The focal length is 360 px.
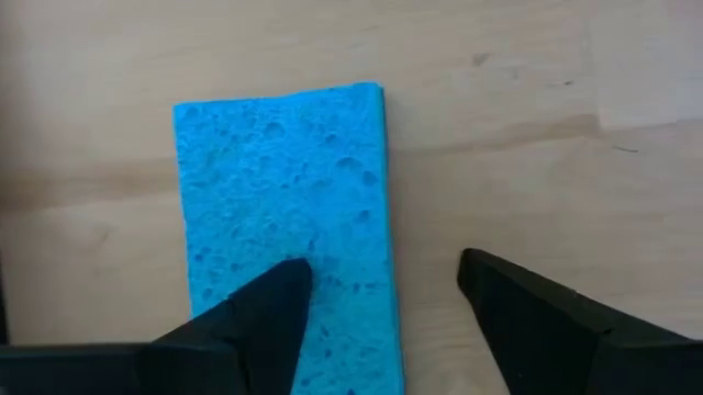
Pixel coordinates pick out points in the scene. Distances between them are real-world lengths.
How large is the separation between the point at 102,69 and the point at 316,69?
6.7 cm

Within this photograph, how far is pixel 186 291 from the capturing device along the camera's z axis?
0.349 feet

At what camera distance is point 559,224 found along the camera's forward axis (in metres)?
0.09

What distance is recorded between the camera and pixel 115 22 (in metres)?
0.10

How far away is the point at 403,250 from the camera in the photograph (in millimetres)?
93

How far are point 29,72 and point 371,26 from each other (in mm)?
109

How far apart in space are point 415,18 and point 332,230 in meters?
0.06

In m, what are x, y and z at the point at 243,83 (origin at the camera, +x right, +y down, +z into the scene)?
(-0.031, -0.033, 0.098)

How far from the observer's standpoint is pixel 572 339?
62 millimetres

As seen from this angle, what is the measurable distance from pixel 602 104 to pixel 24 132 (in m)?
0.17

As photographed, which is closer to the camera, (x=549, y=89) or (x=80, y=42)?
(x=549, y=89)

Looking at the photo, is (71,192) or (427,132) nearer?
(427,132)

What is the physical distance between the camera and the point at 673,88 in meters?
0.08

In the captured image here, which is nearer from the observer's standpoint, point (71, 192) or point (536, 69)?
point (536, 69)

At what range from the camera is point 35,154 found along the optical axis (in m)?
0.11

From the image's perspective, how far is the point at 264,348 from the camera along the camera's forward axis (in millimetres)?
68

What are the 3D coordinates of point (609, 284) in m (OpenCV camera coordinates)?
(0.061, 0.020, 0.085)
